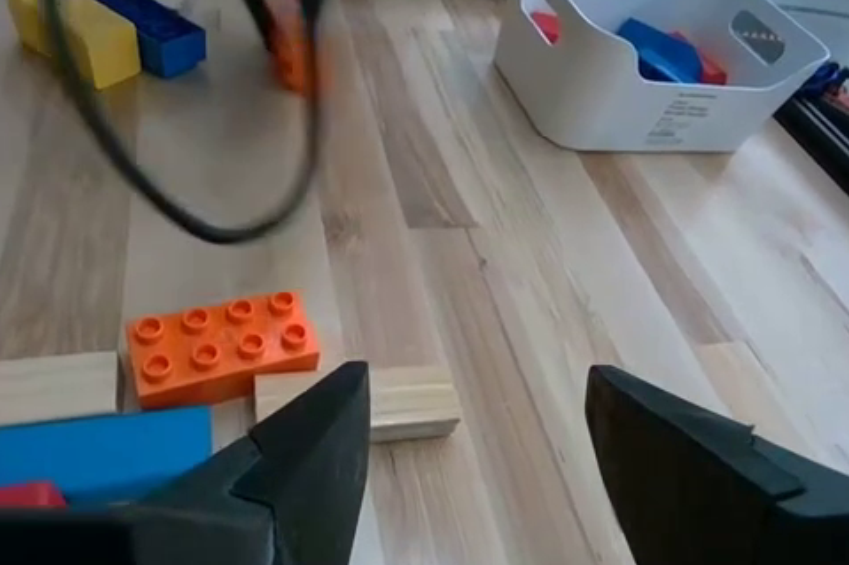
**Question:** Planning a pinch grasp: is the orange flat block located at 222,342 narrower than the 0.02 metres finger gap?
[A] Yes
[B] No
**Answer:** B

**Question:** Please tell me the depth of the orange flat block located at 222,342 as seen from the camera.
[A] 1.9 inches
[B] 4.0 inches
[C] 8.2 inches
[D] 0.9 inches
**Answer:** C

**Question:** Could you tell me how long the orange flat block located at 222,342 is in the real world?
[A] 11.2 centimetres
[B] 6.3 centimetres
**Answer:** B

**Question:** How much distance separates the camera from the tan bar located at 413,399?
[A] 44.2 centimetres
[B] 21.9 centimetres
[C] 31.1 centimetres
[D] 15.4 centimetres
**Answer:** B

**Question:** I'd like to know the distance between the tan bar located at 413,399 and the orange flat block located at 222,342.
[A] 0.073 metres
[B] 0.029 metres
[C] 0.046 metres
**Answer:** A

